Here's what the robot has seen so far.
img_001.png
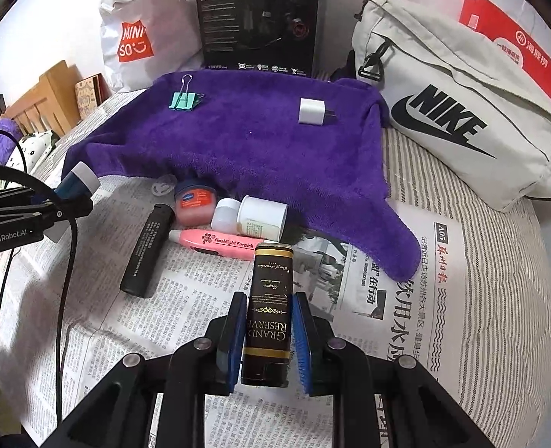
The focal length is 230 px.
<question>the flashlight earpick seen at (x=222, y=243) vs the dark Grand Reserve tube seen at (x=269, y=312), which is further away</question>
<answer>The flashlight earpick</answer>
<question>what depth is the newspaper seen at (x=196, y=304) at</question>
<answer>0.148 meters</answer>
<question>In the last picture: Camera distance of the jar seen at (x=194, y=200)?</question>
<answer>0.175 meters</answer>
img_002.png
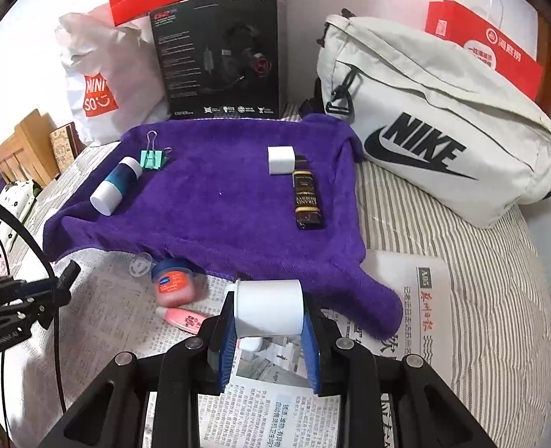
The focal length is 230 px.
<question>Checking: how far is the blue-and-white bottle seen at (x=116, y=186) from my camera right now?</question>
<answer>0.230 meters</answer>
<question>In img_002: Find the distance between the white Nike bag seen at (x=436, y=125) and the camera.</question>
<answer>0.190 meters</answer>
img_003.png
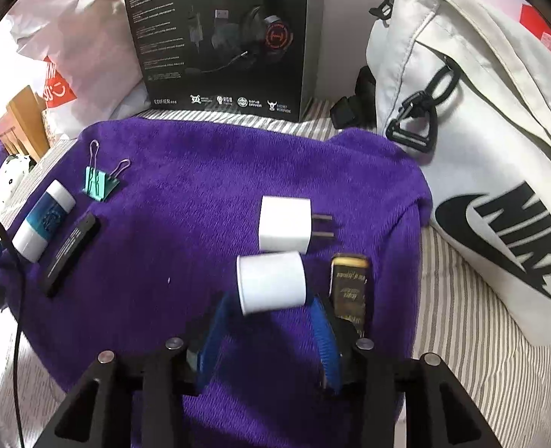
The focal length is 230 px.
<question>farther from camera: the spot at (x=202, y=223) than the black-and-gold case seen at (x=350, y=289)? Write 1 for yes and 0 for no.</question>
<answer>1</answer>
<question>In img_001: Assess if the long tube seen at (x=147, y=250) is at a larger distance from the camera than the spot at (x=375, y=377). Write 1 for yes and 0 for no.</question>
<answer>1</answer>
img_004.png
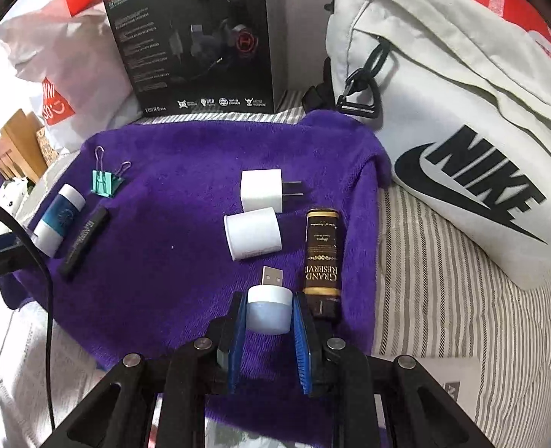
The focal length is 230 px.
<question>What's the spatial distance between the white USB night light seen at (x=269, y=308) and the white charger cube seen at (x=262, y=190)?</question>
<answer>0.081 meters</answer>
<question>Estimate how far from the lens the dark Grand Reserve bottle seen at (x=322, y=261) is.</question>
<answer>0.140 meters</answer>
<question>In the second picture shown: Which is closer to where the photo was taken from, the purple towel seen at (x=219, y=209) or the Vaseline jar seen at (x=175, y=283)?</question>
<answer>The Vaseline jar</answer>
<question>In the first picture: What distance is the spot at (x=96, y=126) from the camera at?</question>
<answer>0.304 meters</answer>
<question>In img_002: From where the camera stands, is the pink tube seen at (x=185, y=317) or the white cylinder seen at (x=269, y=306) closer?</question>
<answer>The white cylinder</answer>
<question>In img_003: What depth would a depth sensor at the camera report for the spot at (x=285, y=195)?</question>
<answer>0.167 meters</answer>
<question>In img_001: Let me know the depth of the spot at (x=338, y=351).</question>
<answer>0.070 meters</answer>
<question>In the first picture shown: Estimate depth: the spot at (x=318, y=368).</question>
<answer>0.066 meters</answer>
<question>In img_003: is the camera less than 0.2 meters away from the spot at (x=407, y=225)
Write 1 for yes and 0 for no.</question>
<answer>1</answer>
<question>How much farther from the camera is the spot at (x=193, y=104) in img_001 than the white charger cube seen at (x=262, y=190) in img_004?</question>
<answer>0.127 meters</answer>
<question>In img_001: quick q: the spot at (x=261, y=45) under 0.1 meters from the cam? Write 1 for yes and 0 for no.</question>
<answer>0</answer>
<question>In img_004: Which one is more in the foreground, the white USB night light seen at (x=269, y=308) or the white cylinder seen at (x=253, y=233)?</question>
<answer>The white USB night light</answer>
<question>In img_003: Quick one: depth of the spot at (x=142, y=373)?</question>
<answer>0.058 meters</answer>
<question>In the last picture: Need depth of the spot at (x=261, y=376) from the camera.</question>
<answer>0.112 meters</answer>
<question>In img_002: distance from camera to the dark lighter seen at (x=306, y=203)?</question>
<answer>0.223 meters</answer>
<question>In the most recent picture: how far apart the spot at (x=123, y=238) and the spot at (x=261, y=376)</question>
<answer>0.154 meters</answer>
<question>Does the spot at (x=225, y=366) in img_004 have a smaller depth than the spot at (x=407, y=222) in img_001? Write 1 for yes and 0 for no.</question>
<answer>1</answer>
